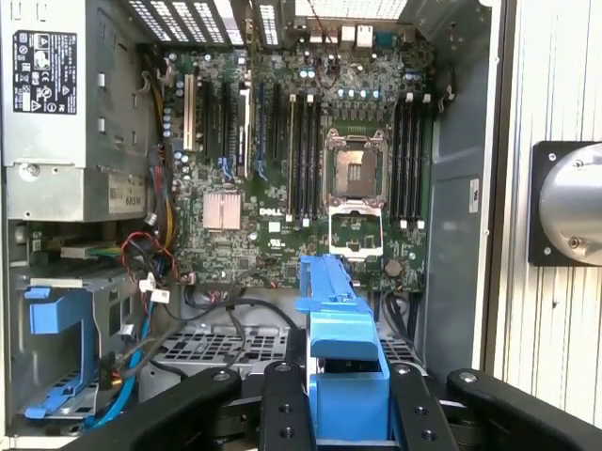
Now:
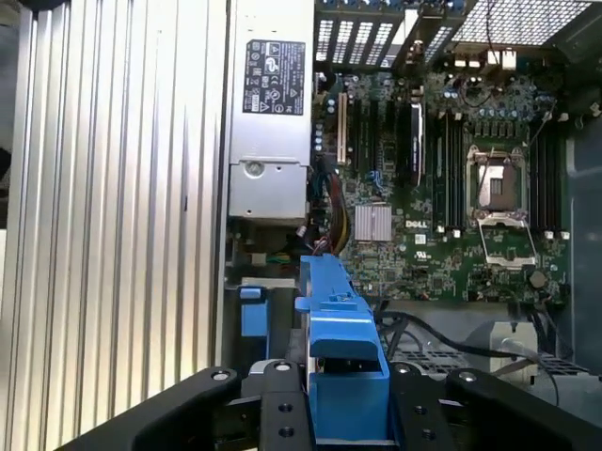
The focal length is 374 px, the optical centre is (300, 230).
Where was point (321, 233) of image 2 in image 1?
[156, 224]
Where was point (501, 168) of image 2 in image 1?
[361, 153]
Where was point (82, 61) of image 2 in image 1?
out of view
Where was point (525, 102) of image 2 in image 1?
[391, 81]
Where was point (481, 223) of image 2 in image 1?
[333, 211]
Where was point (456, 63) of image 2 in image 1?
[311, 39]
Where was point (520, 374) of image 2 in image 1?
hidden
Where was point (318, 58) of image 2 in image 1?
[157, 36]
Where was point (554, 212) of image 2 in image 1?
[416, 199]
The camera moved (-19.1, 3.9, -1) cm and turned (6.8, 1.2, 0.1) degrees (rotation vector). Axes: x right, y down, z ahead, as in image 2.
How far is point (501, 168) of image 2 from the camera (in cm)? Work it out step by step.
Same point in image 1: (361, 153)
Lens distortion: small
With the camera's turn undone = (361, 153) rotated by (-6.8, -1.2, -0.1) degrees = (352, 198)
Disparity in x = 352 - 501 = -149 px
Pixels from centre = 352 - 300 = 52 px
Depth = (focal length * move right - pixels from centre * move ahead) / disparity = (374 * (-19.1) - 52 * (-1)) / (-149) = (-7143.4 - (-52)) / (-149) = -7091.4 / (-149) = 47.6 cm
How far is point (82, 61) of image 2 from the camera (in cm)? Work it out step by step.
Same point in image 1: out of view, so can't triangulate
Estimated depth ≈ 48.7 cm
